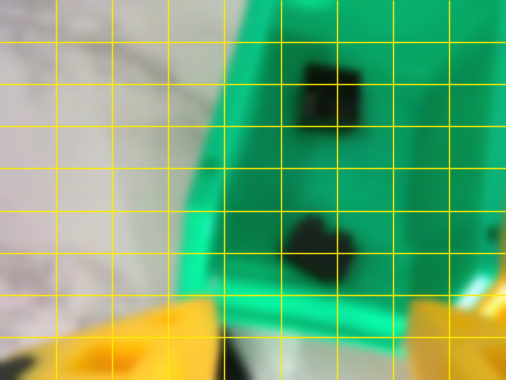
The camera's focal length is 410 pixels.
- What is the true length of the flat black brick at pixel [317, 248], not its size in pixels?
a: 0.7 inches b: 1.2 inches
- b: 1.2 inches
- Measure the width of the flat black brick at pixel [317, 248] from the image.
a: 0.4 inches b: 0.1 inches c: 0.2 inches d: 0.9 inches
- d: 0.9 inches
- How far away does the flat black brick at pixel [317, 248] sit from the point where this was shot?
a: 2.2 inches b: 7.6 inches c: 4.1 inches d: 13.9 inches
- b: 7.6 inches
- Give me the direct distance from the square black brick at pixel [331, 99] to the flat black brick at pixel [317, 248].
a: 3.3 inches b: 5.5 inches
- a: 3.3 inches
